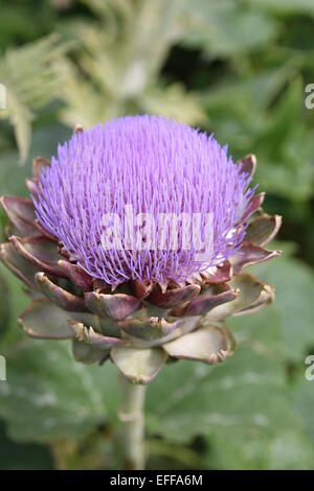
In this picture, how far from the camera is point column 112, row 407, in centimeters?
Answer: About 61.3 centimeters
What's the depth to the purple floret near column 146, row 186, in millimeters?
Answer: About 468 millimeters
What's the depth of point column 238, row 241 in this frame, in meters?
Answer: About 0.487 meters
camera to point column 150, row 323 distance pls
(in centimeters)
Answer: About 46.5 centimeters
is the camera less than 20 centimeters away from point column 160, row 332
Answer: No
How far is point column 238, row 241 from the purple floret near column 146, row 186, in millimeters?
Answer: About 53 millimeters
